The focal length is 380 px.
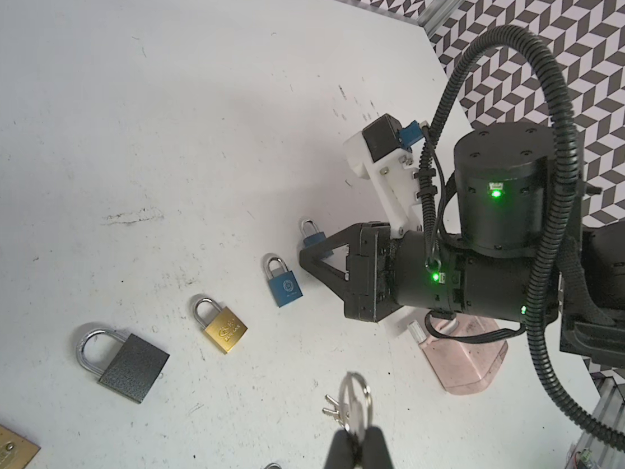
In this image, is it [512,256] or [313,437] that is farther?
[313,437]

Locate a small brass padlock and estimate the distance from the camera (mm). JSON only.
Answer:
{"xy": [225, 333], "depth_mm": 288}

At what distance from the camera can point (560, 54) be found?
23.49 inches

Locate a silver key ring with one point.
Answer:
(353, 421)

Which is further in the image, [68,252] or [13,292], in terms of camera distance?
[68,252]

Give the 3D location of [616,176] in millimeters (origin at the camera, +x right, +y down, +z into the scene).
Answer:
(499, -91, 570)

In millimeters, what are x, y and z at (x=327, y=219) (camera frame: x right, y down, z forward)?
(20, -13, 399)

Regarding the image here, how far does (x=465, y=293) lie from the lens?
25.4cm

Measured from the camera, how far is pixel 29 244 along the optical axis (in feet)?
0.841

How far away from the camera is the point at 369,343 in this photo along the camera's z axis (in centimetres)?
36.9

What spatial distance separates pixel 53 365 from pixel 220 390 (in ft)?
0.337

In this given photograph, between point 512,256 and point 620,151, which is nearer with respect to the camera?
point 512,256

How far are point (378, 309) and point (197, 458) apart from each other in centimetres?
15.4

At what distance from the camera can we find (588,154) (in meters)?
0.592

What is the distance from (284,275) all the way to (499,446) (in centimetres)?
31.5

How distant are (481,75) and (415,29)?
0.152 m

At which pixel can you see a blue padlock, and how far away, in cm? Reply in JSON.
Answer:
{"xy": [285, 287], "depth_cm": 32.9}

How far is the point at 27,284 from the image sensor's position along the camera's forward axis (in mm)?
248

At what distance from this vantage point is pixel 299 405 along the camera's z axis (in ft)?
1.009

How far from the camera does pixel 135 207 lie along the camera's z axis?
29.9 cm
